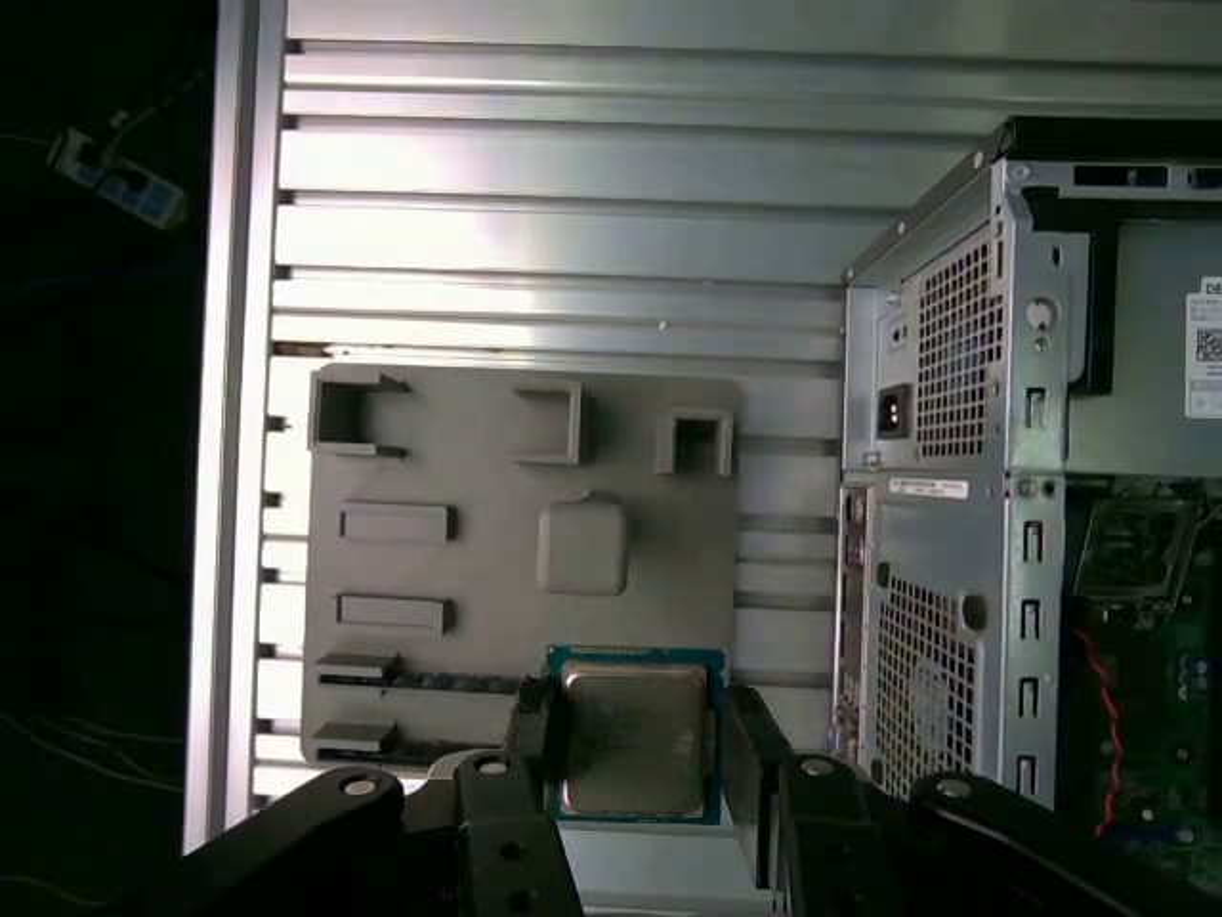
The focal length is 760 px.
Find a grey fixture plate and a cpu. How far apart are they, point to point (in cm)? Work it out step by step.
Grey fixture plate: pixel (518, 554), depth ≈ 38.4 cm
Cpu: pixel (631, 734), depth ≈ 15.7 cm
Difference in the image plane ≈ 5.1 cm
Depth difference = 38.4 - 15.7 = 22.7 cm
Straight-line distance = √(difference in the image plane² + depth difference²) = √(5.1² + 22.7²) = 23.3 cm
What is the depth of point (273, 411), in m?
0.40
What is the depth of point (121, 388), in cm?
123.6
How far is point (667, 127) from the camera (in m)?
0.39
